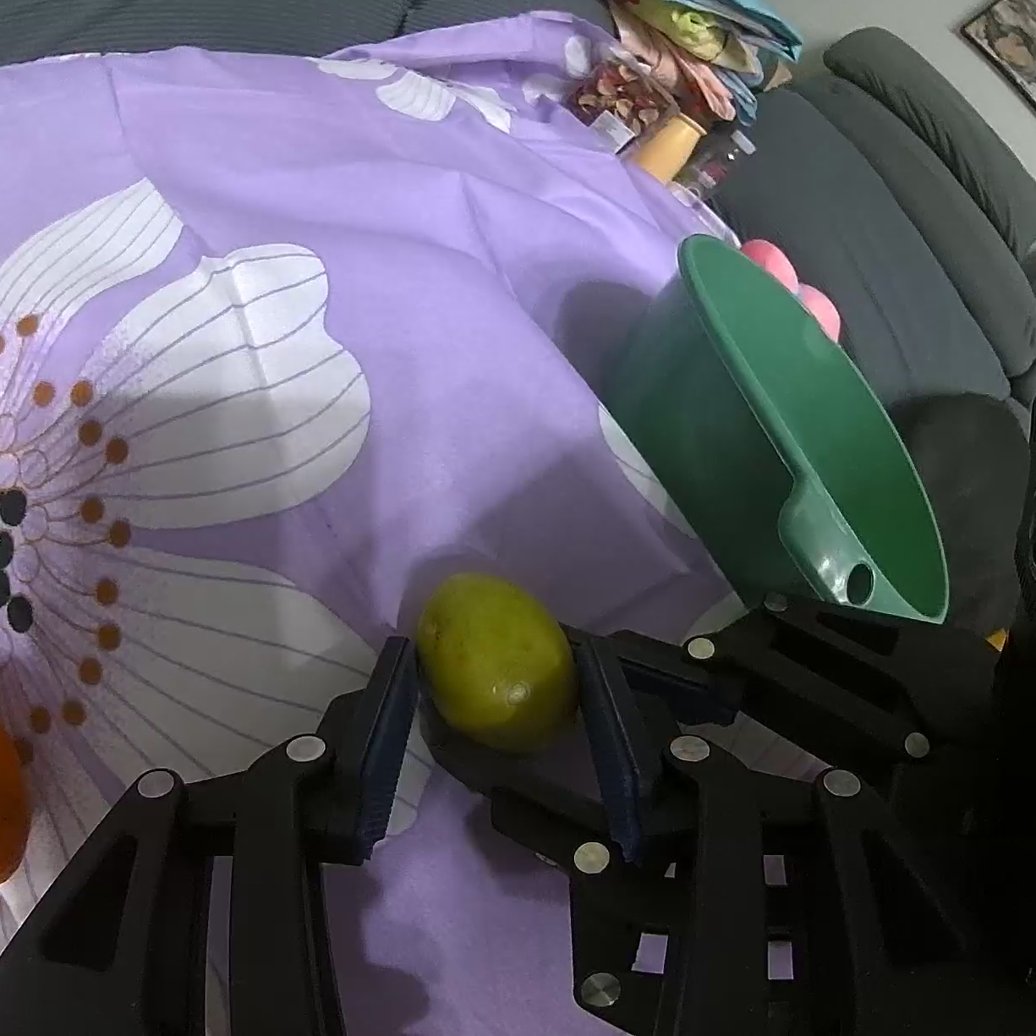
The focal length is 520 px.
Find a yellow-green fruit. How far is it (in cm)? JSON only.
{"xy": [497, 665], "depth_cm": 10.6}
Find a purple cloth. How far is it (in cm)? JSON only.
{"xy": [506, 293], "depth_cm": 17.3}
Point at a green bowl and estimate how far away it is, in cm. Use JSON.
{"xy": [827, 462], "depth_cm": 27.7}
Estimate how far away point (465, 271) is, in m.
0.17
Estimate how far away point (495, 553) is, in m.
0.14
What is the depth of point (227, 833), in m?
0.06
